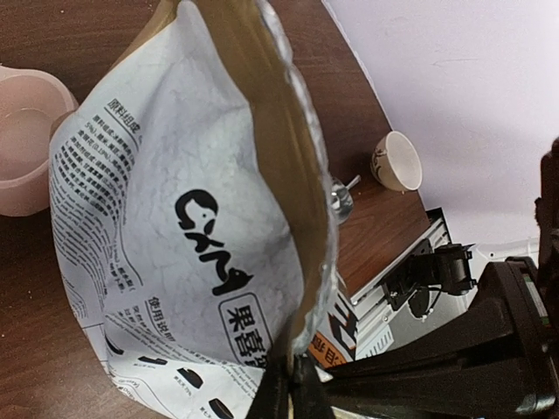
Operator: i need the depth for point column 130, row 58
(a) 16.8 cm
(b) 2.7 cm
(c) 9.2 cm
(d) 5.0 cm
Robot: c
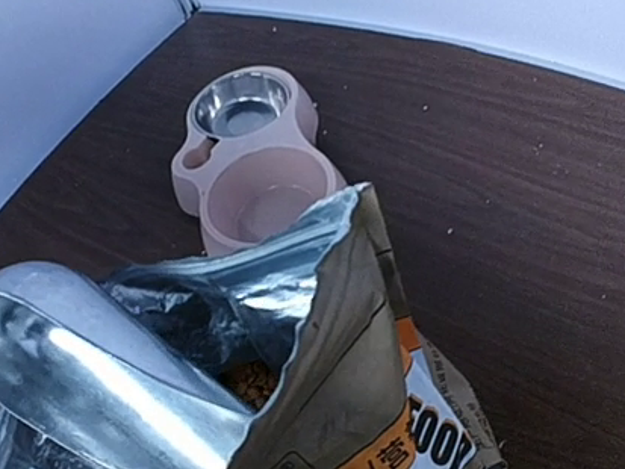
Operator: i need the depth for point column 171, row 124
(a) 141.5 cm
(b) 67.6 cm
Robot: b
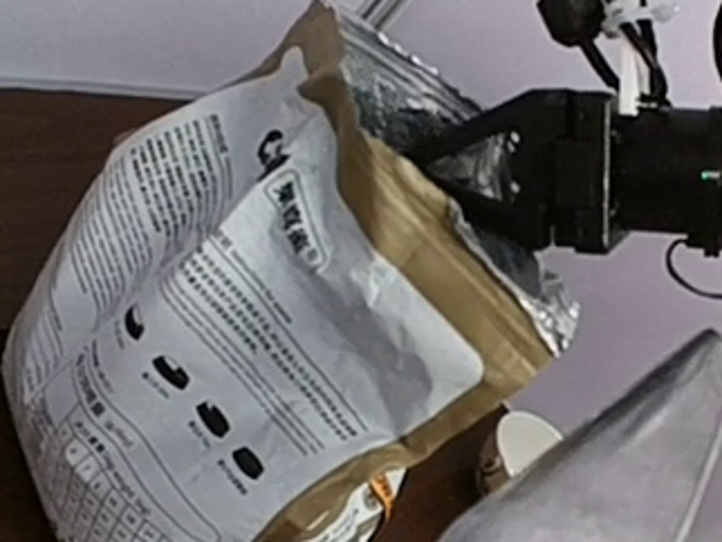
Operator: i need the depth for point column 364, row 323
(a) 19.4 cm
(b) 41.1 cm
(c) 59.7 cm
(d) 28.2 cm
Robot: d
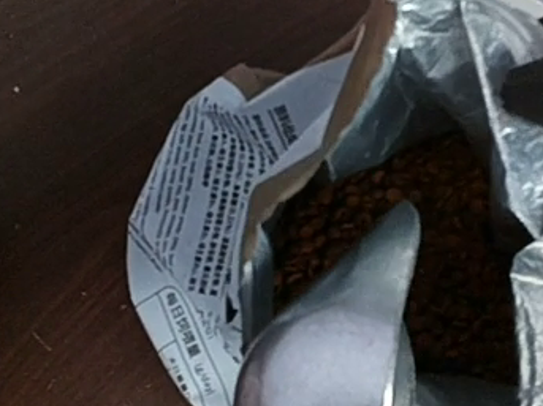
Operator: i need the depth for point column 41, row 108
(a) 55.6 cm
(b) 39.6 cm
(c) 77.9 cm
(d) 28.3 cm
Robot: b
